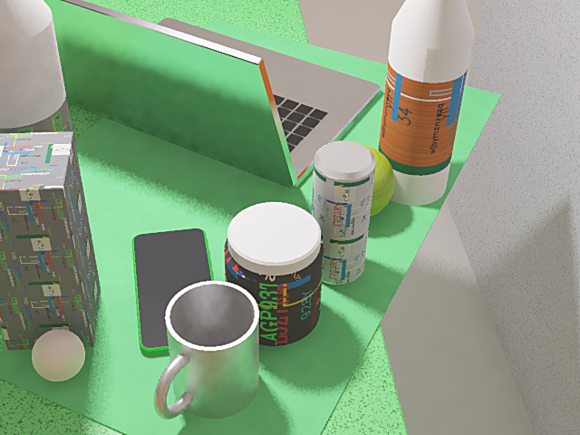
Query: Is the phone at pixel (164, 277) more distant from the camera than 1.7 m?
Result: no
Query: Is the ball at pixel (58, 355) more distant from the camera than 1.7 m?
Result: no
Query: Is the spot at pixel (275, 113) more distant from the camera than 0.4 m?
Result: yes
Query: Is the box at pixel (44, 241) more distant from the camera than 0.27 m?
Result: yes
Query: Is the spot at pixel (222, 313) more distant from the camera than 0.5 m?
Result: yes
